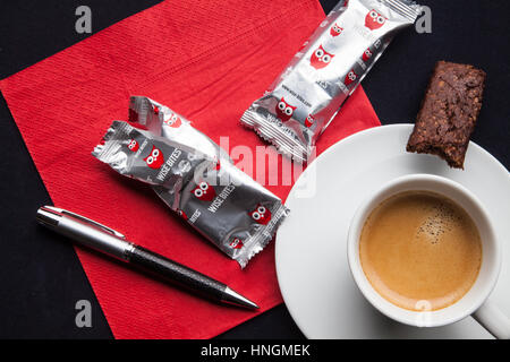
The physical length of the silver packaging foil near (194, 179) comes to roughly 0.11 meters.
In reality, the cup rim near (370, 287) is 0.08 meters wide.
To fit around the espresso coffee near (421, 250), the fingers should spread 0.07 meters.
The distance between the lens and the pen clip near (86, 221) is 0.41 meters.
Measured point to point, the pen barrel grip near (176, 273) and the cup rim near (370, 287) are 0.11 meters apart.
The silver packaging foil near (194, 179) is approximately 0.04 meters in width.
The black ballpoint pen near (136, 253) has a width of 0.01 meters.
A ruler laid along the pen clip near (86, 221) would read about 0.05 meters.
